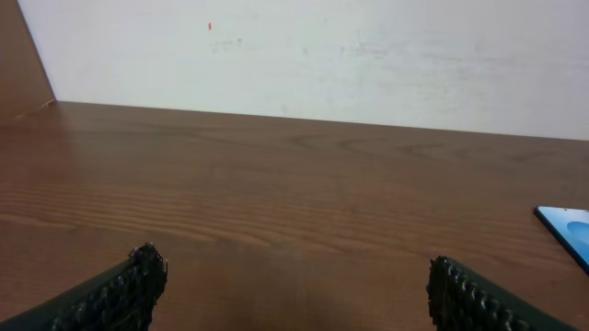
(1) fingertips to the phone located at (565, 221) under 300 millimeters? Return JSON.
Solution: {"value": false}
